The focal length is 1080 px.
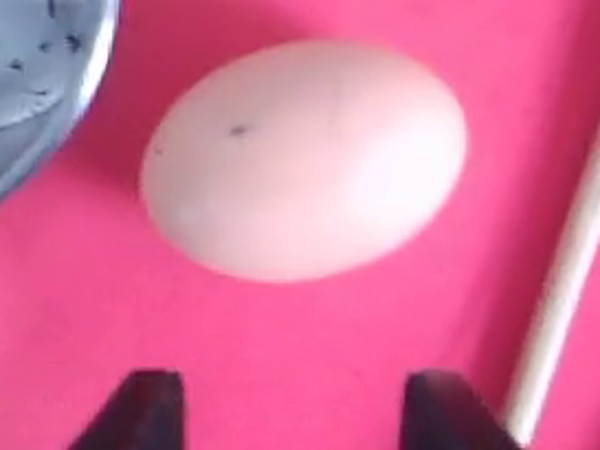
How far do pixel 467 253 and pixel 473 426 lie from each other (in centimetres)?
11.8

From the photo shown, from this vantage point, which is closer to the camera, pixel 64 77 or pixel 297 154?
pixel 297 154

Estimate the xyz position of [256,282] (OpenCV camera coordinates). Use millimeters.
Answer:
(-9, 11, 219)

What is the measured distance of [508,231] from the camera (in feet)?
0.719

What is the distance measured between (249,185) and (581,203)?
7.3cm

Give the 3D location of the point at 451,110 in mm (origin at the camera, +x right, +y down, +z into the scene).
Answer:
(27, -20, 191)

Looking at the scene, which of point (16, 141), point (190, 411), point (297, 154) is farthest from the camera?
point (190, 411)

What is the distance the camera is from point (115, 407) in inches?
4.18

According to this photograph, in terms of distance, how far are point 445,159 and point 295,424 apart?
0.222 ft

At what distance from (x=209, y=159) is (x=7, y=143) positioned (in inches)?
1.74

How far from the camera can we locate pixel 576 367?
0.732ft

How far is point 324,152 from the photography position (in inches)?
7.04

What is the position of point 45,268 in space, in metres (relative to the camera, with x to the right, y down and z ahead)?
(-0.051, 0.009, 0.216)

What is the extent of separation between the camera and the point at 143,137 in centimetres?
21.3

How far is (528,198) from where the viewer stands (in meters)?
0.218

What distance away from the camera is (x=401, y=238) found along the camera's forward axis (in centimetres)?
19.0

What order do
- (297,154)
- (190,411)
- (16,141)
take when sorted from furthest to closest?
(190,411) > (16,141) > (297,154)

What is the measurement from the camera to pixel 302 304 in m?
0.220

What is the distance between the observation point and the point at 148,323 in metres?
0.219

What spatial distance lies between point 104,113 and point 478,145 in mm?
75

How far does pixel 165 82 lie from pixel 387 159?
0.054m

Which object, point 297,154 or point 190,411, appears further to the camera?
point 190,411

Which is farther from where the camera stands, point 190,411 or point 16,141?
point 190,411
